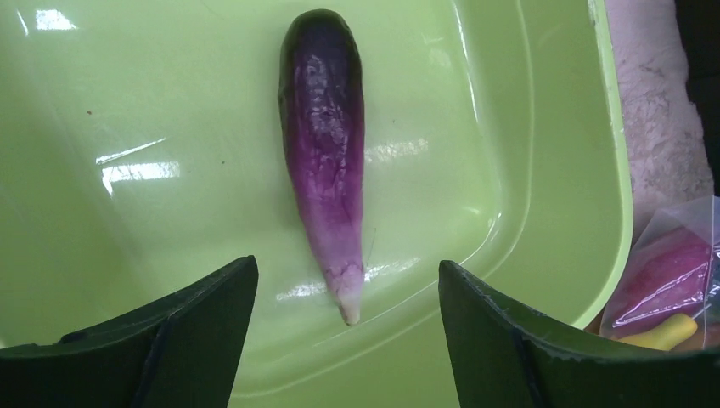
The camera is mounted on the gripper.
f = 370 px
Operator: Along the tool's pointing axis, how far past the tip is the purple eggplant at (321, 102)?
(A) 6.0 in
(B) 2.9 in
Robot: (B) 2.9 in
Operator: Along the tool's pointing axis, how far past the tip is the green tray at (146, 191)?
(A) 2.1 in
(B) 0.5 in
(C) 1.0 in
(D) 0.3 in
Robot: (A) 2.1 in
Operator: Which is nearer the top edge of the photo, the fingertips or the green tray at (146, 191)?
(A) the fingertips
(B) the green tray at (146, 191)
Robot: (B) the green tray at (146, 191)
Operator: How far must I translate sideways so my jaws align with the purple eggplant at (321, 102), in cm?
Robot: Left by 1.4 cm.
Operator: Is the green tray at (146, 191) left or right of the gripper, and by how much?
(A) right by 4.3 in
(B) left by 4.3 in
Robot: (B) left by 4.3 in
